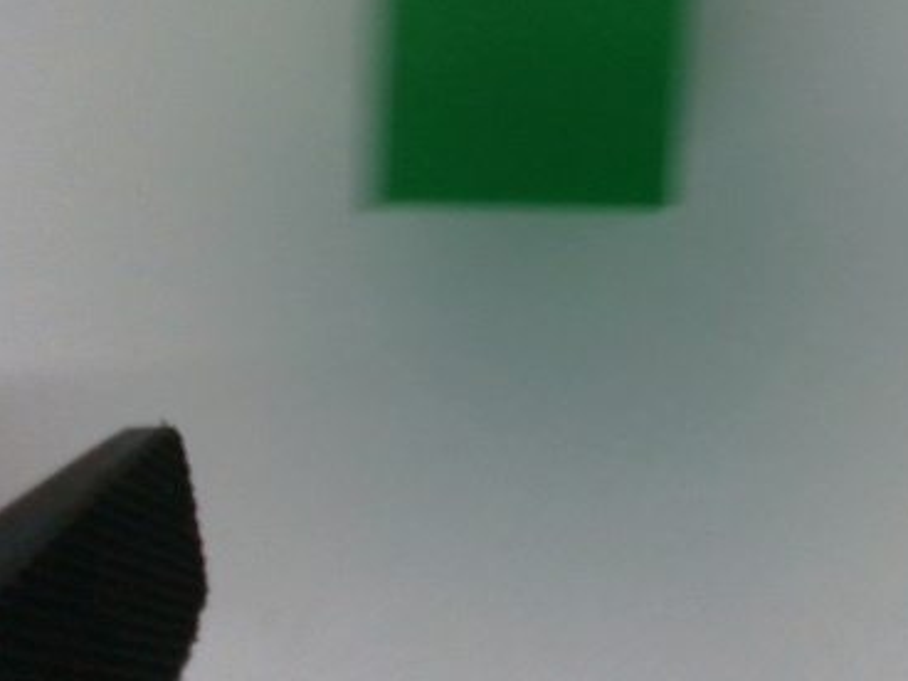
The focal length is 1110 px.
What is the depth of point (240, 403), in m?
0.230
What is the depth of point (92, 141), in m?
0.220
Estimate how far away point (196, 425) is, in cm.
23.0
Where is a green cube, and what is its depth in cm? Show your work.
Pixel: (534, 16)
Edges: (386, 41), (682, 54)
Span in pixels = sqrt((682 - 386)**2 + (54 - 41)**2) = 296 px
True span ~ 4.5 cm
Distance = focal length * true span / span in pixels = 1110 * 4.5 / 296 = 16.9 cm
